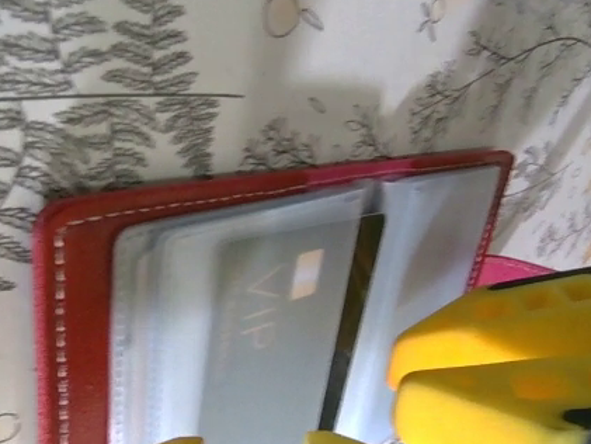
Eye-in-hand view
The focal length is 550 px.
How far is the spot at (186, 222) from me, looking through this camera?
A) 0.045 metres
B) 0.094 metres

B) 0.094 metres

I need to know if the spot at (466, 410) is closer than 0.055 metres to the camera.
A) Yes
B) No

B) No

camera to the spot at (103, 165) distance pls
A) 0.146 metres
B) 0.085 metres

B) 0.085 metres

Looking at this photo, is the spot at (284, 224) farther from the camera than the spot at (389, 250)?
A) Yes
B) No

B) No

